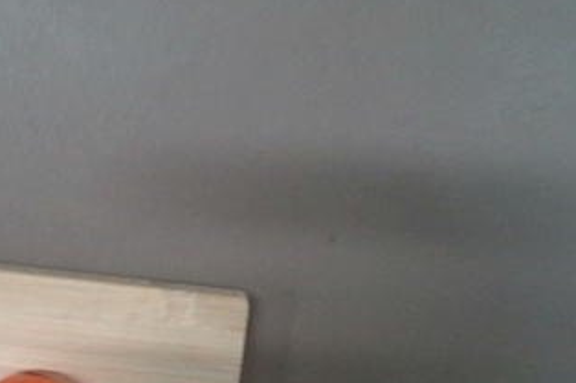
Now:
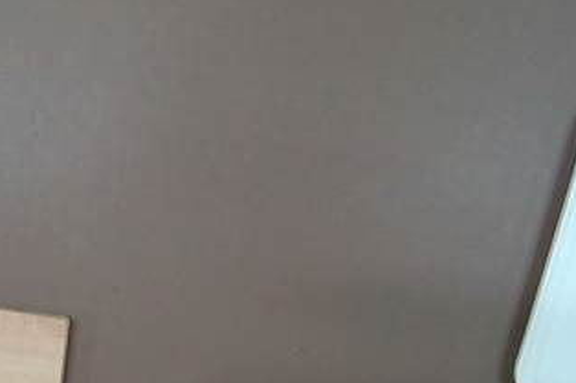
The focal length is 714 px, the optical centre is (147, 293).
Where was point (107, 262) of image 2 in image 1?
[317, 191]
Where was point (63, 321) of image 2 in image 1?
[239, 302]
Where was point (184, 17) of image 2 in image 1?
out of view
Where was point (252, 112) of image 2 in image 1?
out of view
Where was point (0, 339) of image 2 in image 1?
[126, 338]
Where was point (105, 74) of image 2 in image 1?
out of view
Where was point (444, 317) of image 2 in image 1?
out of view
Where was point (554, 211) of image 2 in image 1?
out of view
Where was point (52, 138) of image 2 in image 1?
out of view
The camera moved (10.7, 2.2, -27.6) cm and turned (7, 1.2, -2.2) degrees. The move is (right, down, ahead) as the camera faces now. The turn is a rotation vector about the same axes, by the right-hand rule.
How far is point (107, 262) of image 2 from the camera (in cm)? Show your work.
Same point in image 1: (317, 191)
Lens distortion: small
Without the rotation = (317, 191) rotated by (-7, -1.2, 2.2) degrees = (302, 285)
Shift in x = 302 - 107 = 195 px
Pixels from centre = 302 - 147 = 155 px
Depth = (focal length * move right - pixels from centre * move ahead) / shift = (714 * 10.7 - 155 * (-27.6)) / 195 = (7639.8 - (-4278)) / 195 = 11917.8 / 195 = 61.1 cm
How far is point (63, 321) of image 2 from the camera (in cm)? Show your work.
Same point in image 1: (239, 302)
Lens distortion: small
Without the rotation = (239, 302) rotated by (-7, -1.2, 2.2) degrees = (223, 393)
Shift in x = 223 - 63 = 160 px
Pixels from centre = 223 - 147 = 76 px
Depth = (focal length * move right - pixels from centre * move ahead) / shift = (714 * 10.7 - 76 * (-27.6)) / 160 = (7639.8 - (-2097.6)) / 160 = 9737.4 / 160 = 60.9 cm
